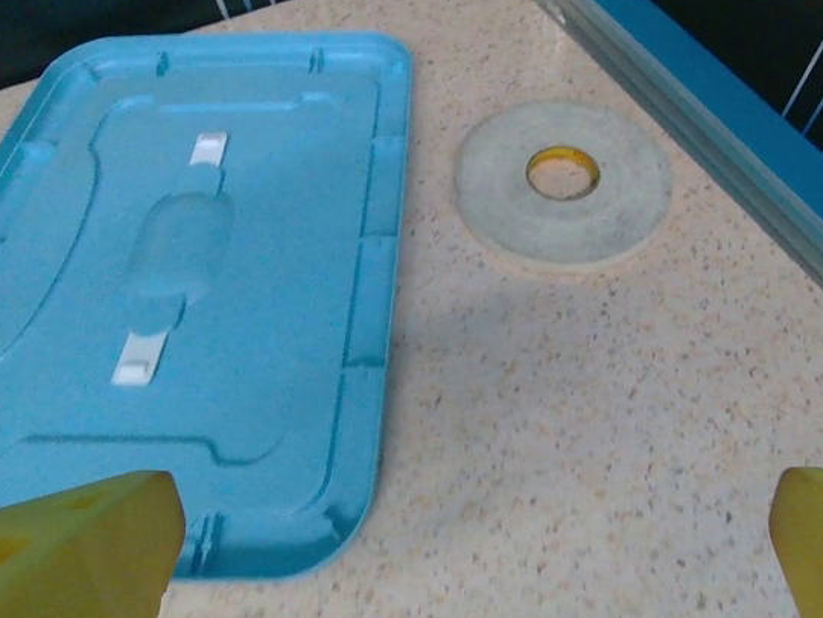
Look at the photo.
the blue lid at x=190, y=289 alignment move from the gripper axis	left by 14 centimeters; down by 7 centimeters
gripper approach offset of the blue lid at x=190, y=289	20 centimeters
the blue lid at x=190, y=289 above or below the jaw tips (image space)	above
